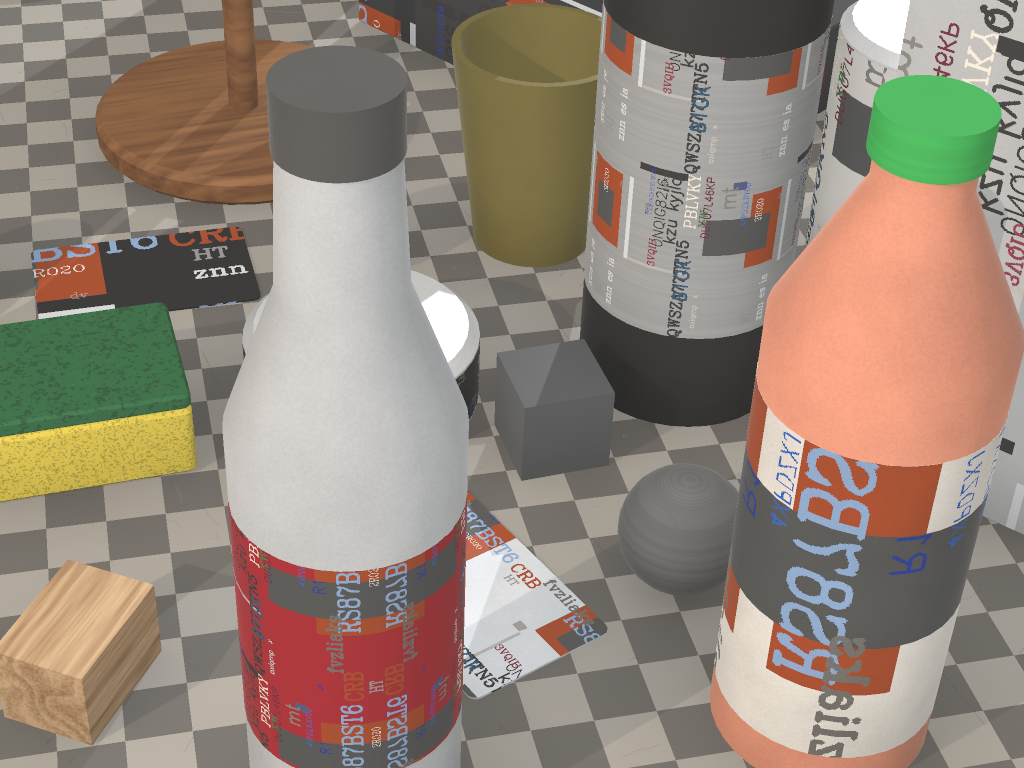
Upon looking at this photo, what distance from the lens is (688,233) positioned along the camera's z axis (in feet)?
2.026

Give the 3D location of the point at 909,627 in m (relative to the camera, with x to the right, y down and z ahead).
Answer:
(0.108, 0.066, 0.497)

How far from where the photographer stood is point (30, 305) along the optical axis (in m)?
0.715

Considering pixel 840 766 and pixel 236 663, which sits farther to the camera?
pixel 236 663

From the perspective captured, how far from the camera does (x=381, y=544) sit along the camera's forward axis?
0.433 metres

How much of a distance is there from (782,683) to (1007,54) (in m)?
0.198

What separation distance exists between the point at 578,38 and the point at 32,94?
0.272 meters

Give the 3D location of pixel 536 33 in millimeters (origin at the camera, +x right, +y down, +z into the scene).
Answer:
(10, -143, 744)

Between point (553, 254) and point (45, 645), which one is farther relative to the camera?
point (553, 254)

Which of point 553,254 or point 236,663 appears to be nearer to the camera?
point 236,663

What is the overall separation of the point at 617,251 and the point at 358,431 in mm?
238

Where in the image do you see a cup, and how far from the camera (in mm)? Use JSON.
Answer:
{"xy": [528, 128], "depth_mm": 699}

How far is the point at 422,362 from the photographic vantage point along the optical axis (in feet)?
1.390

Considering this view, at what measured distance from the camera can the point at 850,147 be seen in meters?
0.700

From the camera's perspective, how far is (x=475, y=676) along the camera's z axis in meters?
0.566

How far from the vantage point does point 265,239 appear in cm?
75.7

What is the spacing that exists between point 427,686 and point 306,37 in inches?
19.78

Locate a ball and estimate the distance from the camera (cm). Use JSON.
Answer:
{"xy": [679, 528], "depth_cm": 57.1}

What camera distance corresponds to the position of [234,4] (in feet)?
2.565
